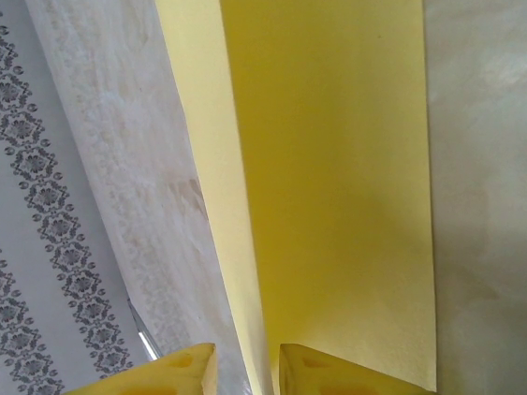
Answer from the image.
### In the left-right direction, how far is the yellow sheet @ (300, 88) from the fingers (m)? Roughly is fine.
Right by 0.01 metres

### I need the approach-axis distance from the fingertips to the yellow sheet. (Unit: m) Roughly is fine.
Approximately 0.02 metres

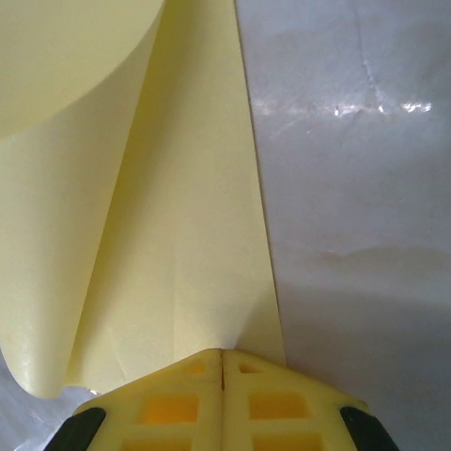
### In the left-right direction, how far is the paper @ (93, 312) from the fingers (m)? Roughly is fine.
Left by 0.04 metres

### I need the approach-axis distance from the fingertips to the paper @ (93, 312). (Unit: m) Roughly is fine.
Approximately 0.02 metres

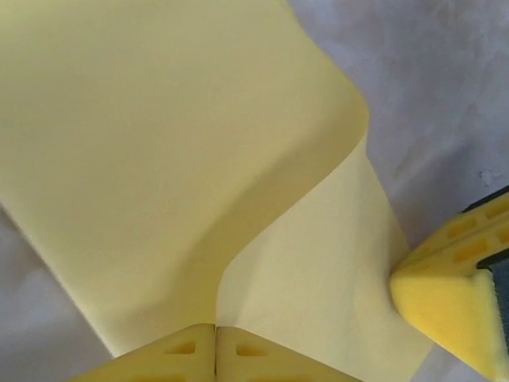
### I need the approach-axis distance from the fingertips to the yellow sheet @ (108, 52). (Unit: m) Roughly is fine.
Approximately 0.04 metres

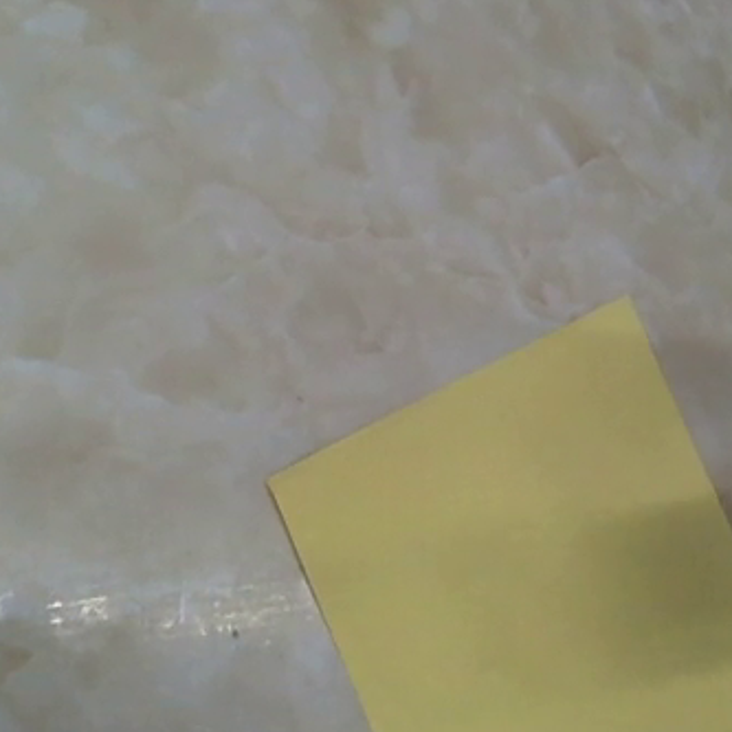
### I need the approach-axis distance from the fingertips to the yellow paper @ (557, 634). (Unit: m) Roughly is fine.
Approximately 0.16 metres

